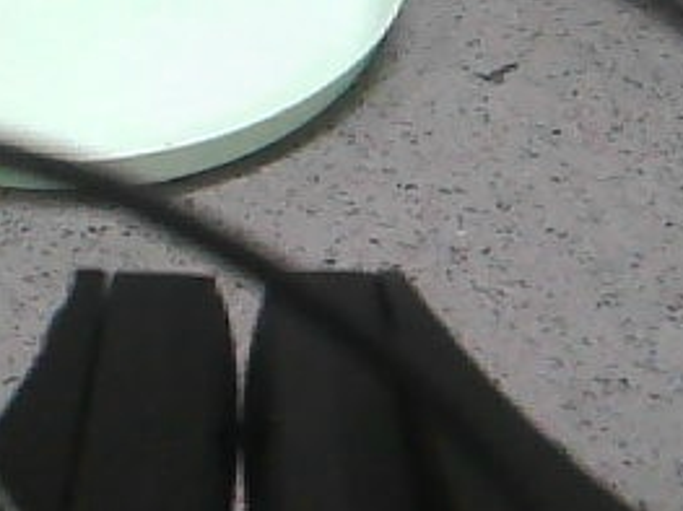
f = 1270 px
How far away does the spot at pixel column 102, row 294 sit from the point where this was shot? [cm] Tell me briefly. Looks like 10.8 cm.
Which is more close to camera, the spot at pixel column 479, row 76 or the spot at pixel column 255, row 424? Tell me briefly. The nearer one is the spot at pixel column 255, row 424.
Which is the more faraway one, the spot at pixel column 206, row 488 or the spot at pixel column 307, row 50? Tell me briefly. That would be the spot at pixel column 307, row 50.
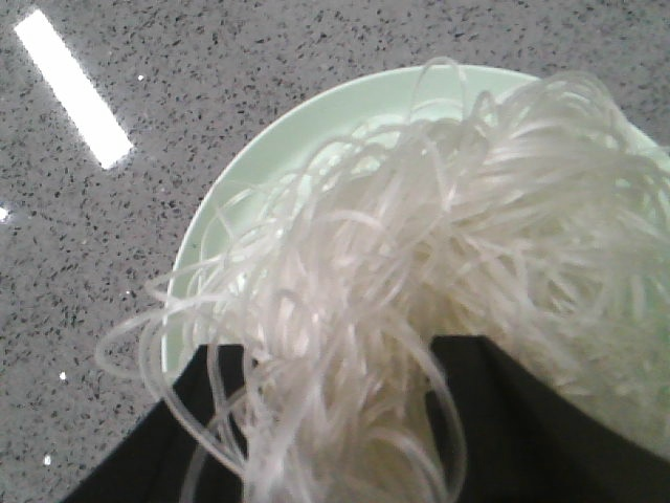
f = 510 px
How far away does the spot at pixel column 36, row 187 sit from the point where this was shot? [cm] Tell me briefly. Looks like 23.3 cm.
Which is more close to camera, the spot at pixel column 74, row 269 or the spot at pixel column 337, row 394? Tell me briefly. The nearer one is the spot at pixel column 337, row 394.
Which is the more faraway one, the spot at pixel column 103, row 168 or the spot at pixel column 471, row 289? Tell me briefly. That would be the spot at pixel column 103, row 168.
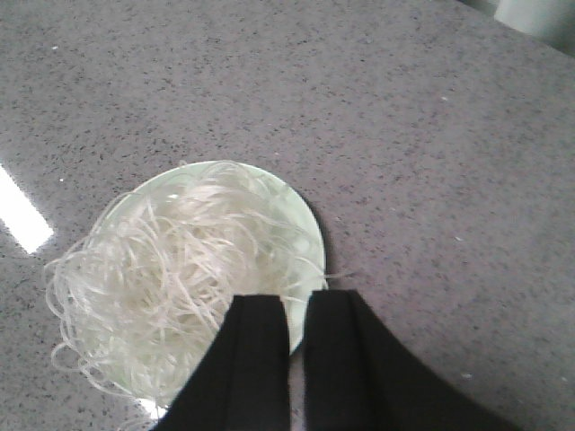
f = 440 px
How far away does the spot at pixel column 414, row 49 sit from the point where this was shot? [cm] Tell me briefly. Looks like 40.8 cm.
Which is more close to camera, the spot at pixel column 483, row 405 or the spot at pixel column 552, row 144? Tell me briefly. The nearer one is the spot at pixel column 483, row 405.
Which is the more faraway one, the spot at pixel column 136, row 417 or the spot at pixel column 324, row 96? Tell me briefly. That would be the spot at pixel column 324, row 96.
